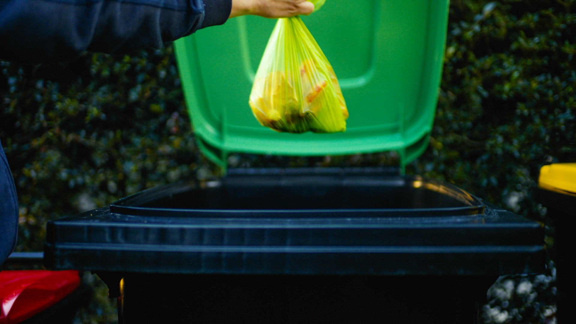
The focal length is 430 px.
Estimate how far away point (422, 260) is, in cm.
52.4
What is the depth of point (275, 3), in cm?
60.4
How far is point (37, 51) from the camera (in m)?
0.45
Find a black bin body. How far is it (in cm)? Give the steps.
Pixel: (300, 248)
Opposite edges: (48, 251), (542, 248)
Apparent size = √((542 − 48)² + (251 − 248)²) = 494 px
Physical size ≈ 65.1 cm
Depth = focal length × physical size / apparent size = 430 × 65.1 / 494 = 56.7 cm
